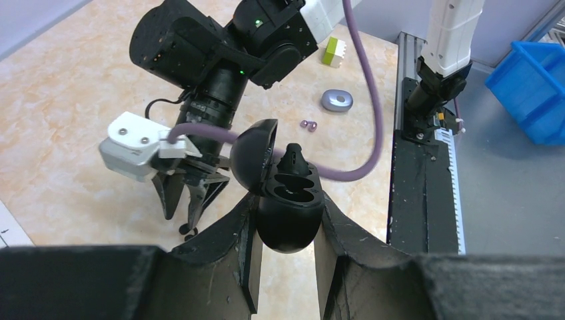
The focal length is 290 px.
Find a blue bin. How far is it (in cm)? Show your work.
Pixel: (534, 87)
Edges: (525, 41), (525, 133)
Size in the image = 133 - 41 = 92 px
True size ≈ 21.9 cm
Depth = focal length · true size / size in the image = 290 · 21.9 / 92 = 69.0 cm
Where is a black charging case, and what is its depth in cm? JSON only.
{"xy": [290, 212], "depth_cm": 10.2}
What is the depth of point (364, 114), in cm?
59.8
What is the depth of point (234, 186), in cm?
44.6
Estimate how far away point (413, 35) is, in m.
0.820
